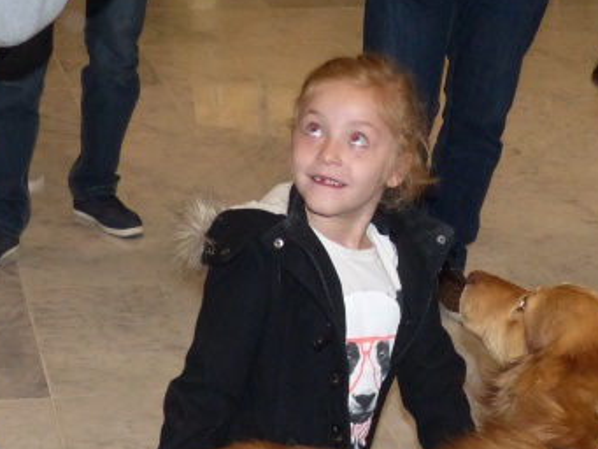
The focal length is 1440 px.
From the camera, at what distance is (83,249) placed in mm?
4674

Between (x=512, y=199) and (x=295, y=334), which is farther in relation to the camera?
(x=512, y=199)

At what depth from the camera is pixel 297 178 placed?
2539 mm

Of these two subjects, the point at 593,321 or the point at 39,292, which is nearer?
the point at 593,321

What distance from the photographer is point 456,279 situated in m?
3.05

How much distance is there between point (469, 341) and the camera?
3750mm

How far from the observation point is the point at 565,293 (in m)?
2.39

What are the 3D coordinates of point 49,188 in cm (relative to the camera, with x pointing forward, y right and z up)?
(516, -88, 12)

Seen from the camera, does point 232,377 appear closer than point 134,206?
Yes

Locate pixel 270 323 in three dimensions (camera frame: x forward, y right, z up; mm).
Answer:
(2466, -48, -170)

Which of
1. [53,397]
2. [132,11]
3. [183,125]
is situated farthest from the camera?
[183,125]

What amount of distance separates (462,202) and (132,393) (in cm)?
127

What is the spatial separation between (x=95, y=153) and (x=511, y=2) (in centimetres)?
148

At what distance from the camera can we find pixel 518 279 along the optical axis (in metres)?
4.53

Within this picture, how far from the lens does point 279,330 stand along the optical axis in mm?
2475

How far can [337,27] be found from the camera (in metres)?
7.31

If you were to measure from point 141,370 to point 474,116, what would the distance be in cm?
126

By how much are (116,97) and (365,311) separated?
2307 mm

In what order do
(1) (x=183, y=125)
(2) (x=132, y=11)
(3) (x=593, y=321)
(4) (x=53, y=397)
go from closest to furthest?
(3) (x=593, y=321)
(4) (x=53, y=397)
(2) (x=132, y=11)
(1) (x=183, y=125)

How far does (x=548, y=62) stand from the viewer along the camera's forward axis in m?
6.94

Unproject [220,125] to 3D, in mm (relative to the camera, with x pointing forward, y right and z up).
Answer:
(5863, -317, 398)

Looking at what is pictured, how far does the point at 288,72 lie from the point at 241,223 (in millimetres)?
4158

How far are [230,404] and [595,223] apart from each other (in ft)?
9.35
